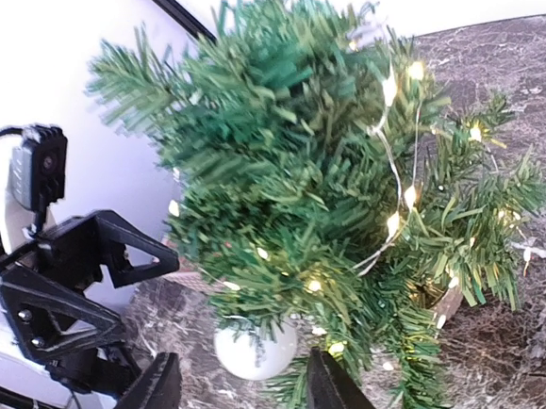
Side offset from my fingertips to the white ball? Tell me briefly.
For the white ball: 0.2 in to the right.
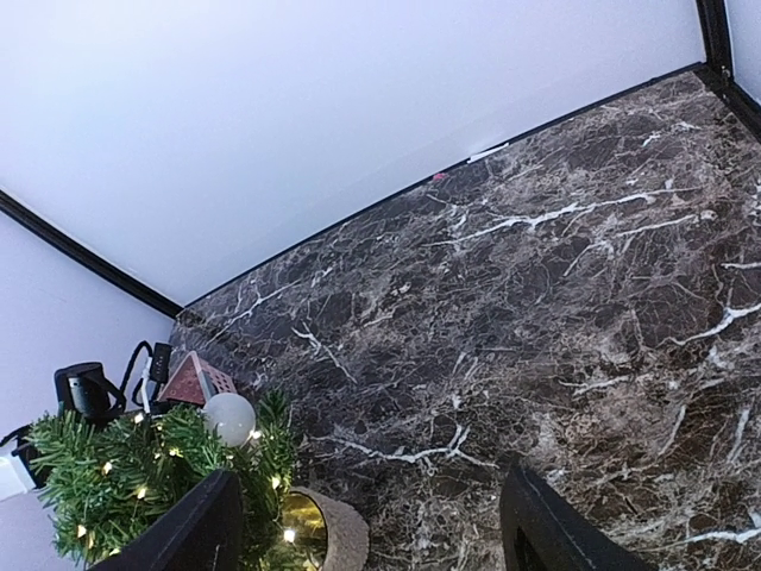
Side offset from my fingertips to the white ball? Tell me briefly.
For the white ball: 4.7 in to the left.
